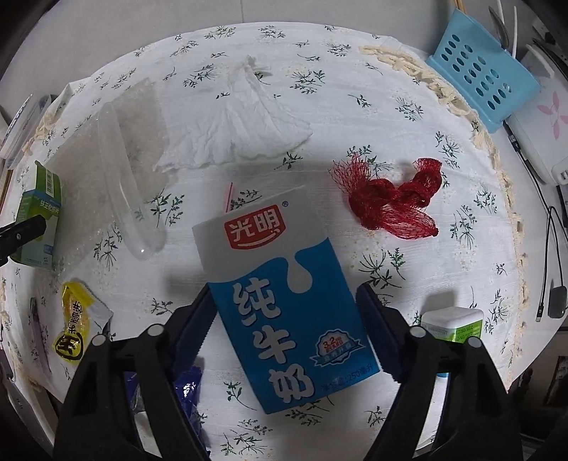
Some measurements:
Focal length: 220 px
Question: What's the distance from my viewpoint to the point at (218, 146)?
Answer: 0.146m

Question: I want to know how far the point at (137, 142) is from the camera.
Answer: 0.162m

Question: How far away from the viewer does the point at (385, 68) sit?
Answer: 0.203m

